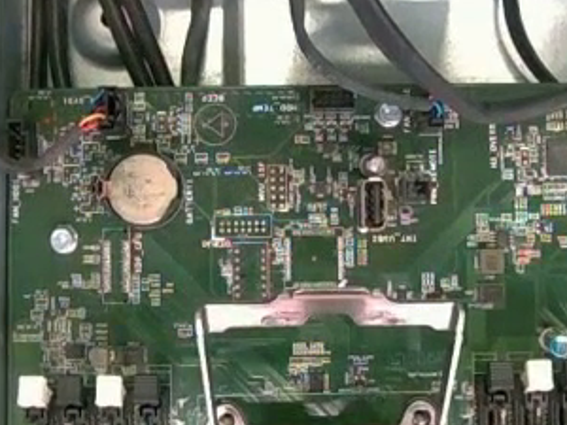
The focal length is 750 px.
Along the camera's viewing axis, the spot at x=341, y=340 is 21.6cm out.
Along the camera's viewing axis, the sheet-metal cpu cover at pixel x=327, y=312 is 20.8cm out.
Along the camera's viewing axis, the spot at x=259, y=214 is 21.8cm out.
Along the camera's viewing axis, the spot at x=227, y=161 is 21.8cm out.
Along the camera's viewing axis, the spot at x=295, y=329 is 20.9cm out.
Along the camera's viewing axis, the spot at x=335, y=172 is 21.8cm out.
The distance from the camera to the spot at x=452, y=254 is 21.7cm.
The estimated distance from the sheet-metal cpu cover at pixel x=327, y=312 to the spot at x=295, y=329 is 1.0cm.
